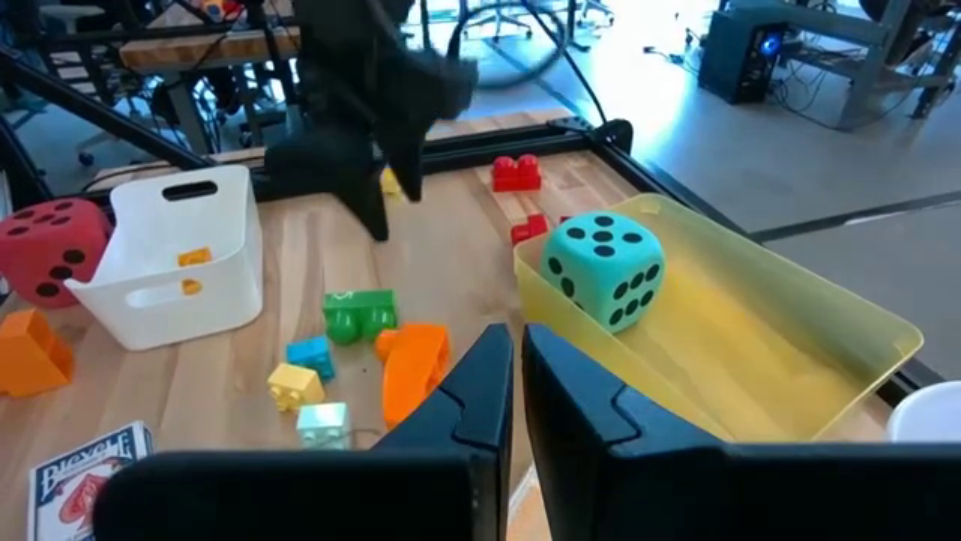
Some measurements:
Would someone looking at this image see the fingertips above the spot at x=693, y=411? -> Yes.
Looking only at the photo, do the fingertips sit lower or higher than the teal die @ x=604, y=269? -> In the photo, the fingertips appear lower than the teal die @ x=604, y=269.
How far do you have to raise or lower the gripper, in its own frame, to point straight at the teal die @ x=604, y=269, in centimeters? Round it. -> Move 8 cm down.
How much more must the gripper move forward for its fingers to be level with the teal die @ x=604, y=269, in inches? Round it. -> Approx. 10 in.
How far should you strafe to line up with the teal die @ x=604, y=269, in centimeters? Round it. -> Close to 9 cm right.
